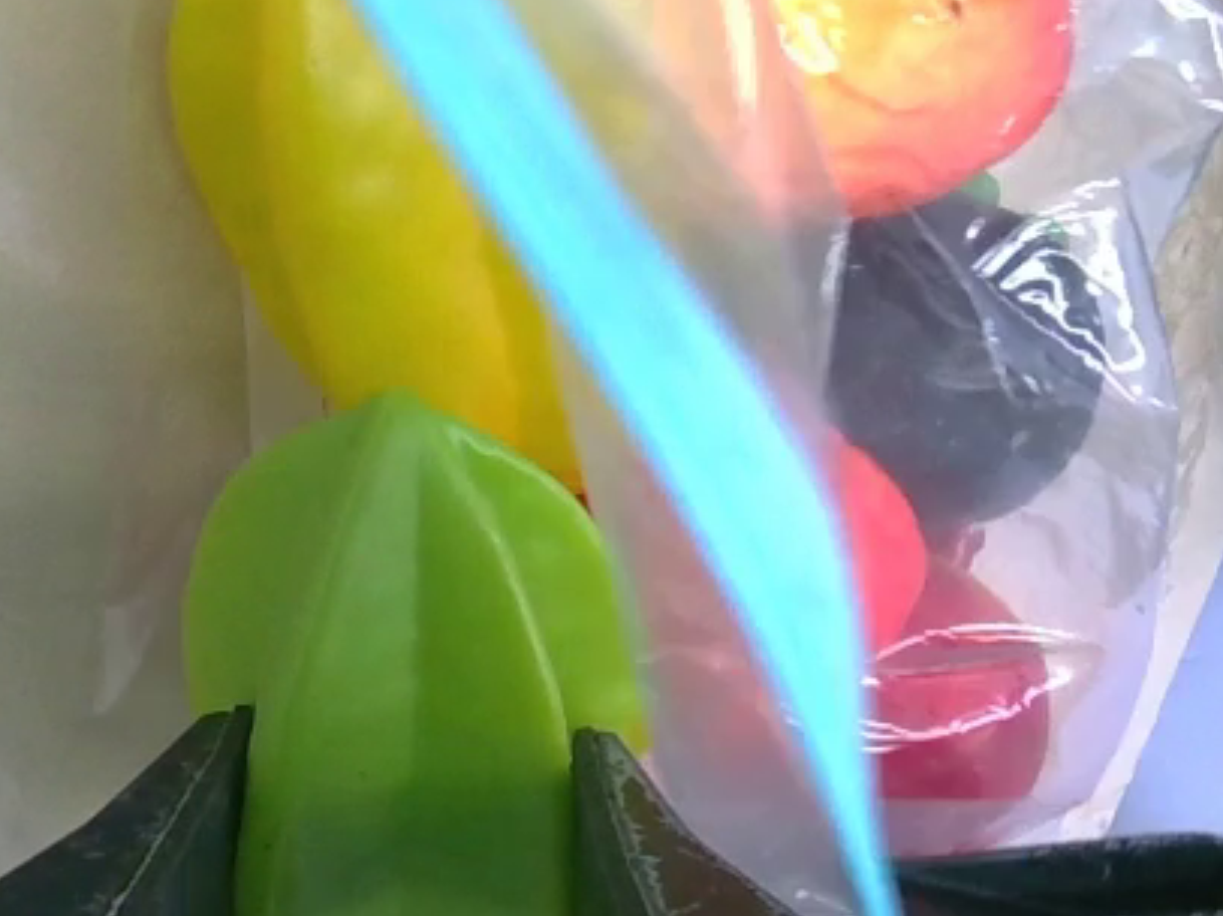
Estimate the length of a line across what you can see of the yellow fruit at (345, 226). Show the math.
Actual span ≈ 2.9 cm
Edge pixels: (249, 288), (447, 162)
Span in the image = √((447 - 249)² + (288 - 162)²) = 235 px
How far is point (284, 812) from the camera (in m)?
0.128
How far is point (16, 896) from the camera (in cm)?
9.2
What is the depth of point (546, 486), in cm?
13.9
